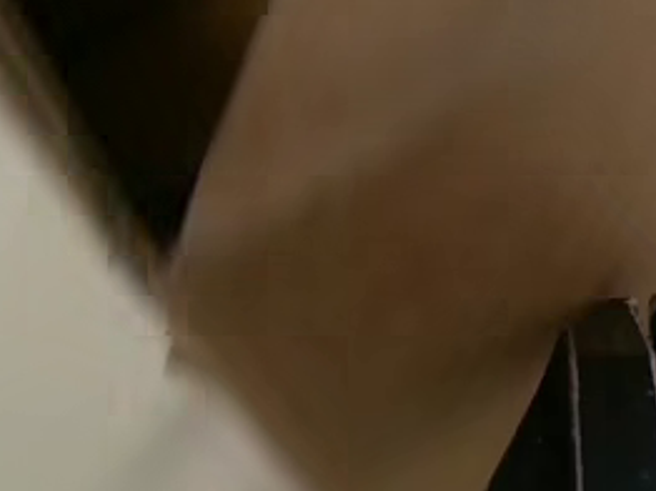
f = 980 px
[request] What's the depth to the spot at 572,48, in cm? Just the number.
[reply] 7.4
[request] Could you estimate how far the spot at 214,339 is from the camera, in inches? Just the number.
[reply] 2.7
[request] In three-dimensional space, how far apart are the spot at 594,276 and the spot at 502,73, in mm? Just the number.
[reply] 26
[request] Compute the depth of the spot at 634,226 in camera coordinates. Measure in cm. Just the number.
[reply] 8.9
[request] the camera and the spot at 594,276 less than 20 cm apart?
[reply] yes
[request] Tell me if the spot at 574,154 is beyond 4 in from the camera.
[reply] no
